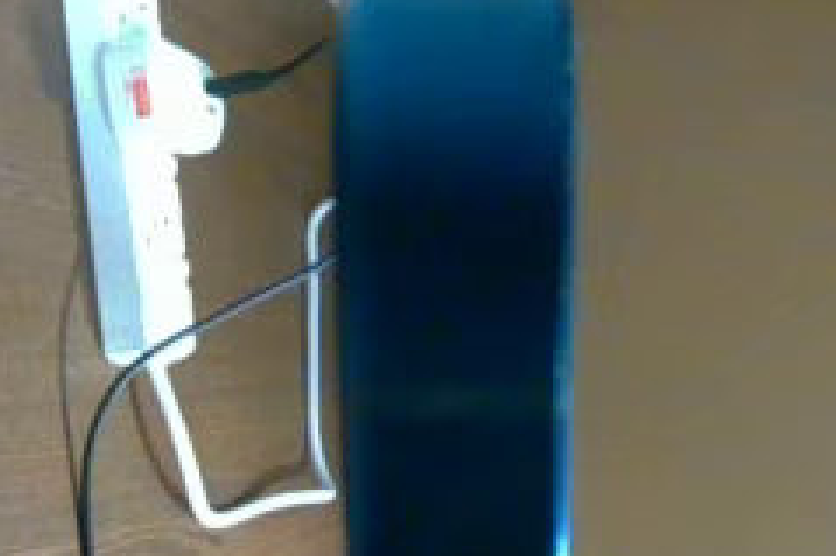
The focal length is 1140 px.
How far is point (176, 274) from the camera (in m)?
0.588
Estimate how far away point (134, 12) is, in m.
0.559
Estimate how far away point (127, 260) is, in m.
0.553
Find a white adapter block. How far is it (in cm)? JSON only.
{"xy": [138, 253], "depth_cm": 55.4}
